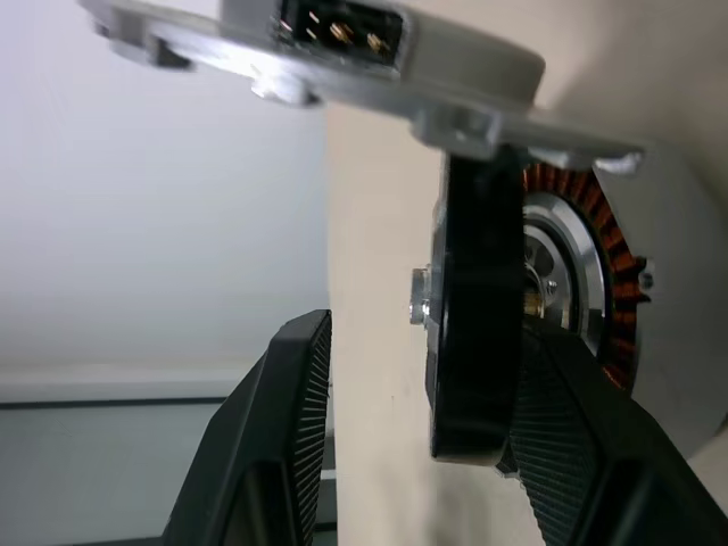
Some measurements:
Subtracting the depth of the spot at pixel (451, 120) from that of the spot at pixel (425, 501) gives 201 millimetres.
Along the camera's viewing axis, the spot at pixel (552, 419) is 69 millimetres out.
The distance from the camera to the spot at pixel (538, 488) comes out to 74 millimetres.
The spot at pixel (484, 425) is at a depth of 71 millimetres.
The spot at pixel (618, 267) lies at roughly 93 millimetres from the camera.
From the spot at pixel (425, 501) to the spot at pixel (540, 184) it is 218 millimetres.
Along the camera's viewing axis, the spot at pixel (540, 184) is 114 millimetres out.
